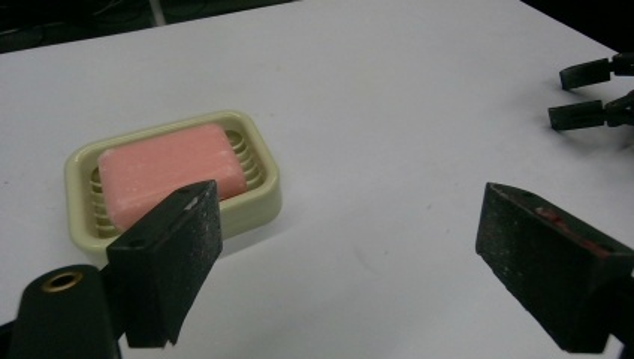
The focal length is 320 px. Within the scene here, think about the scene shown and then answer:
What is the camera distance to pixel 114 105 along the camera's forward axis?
0.907 feet

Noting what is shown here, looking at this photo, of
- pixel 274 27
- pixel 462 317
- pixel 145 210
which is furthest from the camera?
pixel 274 27

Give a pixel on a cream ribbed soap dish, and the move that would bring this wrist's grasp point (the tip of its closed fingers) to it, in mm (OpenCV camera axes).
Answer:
(257, 202), offset (-47, 8, 90)

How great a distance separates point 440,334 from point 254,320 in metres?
0.110

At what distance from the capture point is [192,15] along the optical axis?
144.0cm

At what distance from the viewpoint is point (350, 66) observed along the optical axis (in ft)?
1.136

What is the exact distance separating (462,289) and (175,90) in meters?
0.284

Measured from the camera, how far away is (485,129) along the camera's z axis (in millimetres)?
307

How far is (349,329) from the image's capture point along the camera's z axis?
0.615 ft

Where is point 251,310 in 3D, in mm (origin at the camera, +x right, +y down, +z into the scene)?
(-37, 77, 188)

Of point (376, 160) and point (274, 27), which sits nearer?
point (376, 160)

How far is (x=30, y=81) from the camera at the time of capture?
28.3 cm

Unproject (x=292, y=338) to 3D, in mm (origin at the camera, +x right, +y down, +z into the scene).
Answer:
(-13, 90, 181)

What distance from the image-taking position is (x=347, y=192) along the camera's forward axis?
0.246 metres

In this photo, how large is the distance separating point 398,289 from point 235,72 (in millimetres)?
248

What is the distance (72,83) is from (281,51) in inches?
7.83

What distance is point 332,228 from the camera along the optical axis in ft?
0.744

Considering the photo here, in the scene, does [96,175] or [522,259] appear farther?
[96,175]
